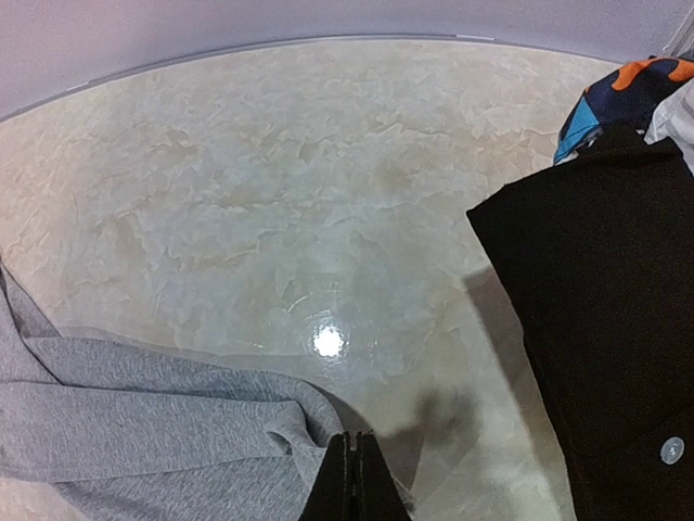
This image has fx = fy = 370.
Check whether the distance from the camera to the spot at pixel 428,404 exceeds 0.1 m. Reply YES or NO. YES
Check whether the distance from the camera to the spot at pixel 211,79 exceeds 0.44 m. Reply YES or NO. NO
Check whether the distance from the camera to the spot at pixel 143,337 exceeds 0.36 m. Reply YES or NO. NO
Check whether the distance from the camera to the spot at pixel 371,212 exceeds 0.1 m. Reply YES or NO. YES
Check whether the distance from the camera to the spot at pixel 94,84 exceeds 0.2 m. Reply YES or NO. YES
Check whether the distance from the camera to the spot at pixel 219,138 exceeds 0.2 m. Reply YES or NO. YES
